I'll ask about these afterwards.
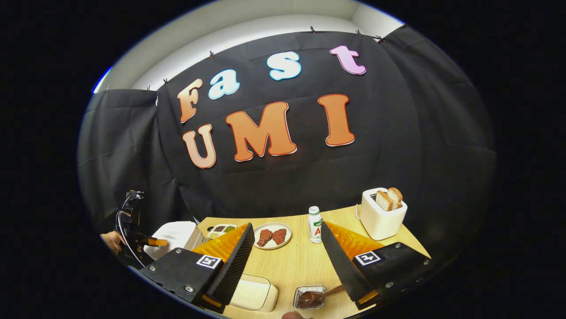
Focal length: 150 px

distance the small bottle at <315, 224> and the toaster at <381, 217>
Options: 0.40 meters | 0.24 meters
0.24 meters

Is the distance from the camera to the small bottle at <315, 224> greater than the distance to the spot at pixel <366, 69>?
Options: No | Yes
No

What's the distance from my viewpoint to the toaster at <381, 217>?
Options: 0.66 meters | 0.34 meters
0.34 meters

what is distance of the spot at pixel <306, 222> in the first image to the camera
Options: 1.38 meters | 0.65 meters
0.65 meters

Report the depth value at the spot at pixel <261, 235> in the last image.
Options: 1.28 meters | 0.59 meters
0.59 meters

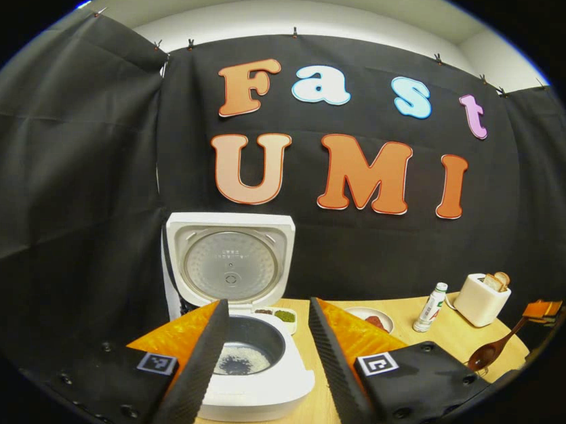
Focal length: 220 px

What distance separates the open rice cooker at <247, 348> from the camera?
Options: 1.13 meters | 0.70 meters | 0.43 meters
0.43 meters

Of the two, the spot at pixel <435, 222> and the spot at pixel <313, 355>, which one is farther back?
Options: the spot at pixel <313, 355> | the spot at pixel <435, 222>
the spot at pixel <435, 222>

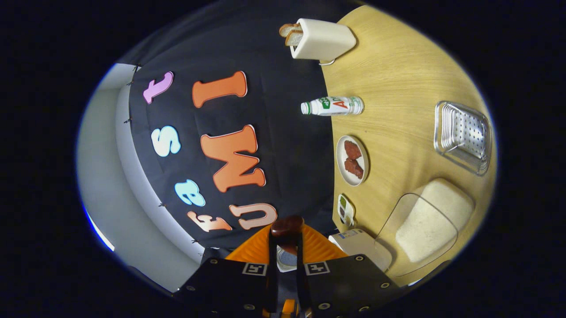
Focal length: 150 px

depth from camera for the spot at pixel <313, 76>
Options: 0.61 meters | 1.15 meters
0.61 meters

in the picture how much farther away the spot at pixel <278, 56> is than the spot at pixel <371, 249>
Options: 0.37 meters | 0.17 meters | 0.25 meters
0.25 meters

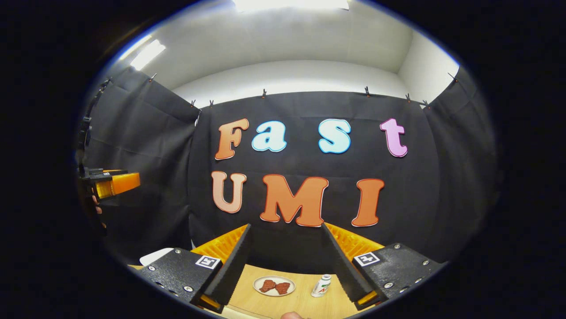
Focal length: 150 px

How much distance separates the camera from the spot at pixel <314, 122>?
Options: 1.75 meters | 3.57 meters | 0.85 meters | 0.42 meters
0.85 meters

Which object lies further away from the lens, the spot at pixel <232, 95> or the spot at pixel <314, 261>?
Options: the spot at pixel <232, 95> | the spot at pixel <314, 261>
the spot at pixel <232, 95>

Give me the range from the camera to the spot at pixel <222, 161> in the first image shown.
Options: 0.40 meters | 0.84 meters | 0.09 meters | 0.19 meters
0.84 meters

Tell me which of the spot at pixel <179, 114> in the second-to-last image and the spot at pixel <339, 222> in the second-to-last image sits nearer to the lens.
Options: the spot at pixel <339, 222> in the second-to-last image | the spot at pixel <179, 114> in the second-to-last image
the spot at pixel <179, 114> in the second-to-last image

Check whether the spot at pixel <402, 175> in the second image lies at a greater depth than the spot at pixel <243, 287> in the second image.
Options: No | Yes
Yes

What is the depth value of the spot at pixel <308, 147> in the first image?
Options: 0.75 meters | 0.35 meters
0.75 meters

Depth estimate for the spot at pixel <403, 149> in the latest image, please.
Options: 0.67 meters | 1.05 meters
0.67 meters

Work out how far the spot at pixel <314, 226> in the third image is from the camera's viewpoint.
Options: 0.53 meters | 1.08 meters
1.08 meters

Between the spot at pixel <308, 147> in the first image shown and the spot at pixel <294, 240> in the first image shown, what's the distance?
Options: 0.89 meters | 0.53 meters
0.53 meters

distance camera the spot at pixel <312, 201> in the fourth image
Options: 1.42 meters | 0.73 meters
0.73 meters

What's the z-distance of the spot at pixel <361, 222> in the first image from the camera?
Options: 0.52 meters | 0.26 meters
0.52 meters

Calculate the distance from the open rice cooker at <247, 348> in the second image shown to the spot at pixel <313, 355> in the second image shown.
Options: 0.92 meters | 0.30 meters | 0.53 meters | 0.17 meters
0.17 meters

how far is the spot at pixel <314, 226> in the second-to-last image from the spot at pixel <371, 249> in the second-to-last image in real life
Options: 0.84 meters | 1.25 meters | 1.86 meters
0.84 meters

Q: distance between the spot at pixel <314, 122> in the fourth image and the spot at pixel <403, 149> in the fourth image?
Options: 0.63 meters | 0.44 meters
0.63 meters

